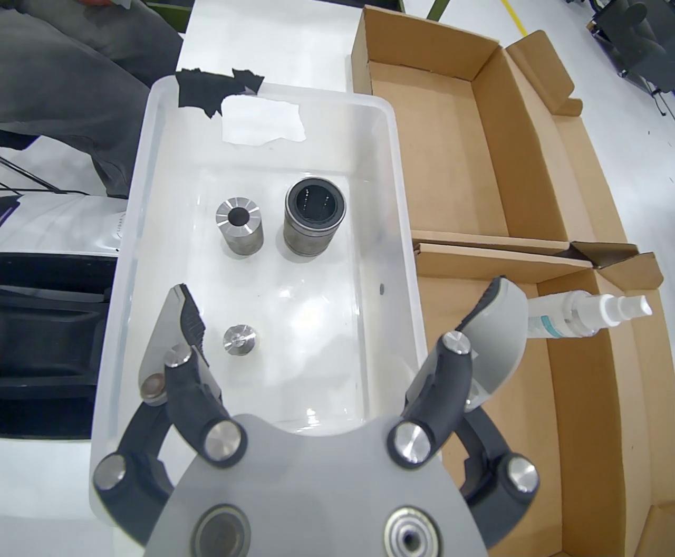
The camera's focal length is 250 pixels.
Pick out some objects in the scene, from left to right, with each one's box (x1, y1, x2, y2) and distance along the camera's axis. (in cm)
- translucent plastic bin: [91, 76, 426, 470]; 25.4 cm
- small metal cylinder: [216, 197, 264, 256]; 22.7 cm
- small metal cylinder: [283, 178, 346, 257]; 23.6 cm
- open cardboard box: [351, 7, 625, 242]; 34.9 cm
- white spray bottle: [528, 290, 652, 338]; 19.3 cm

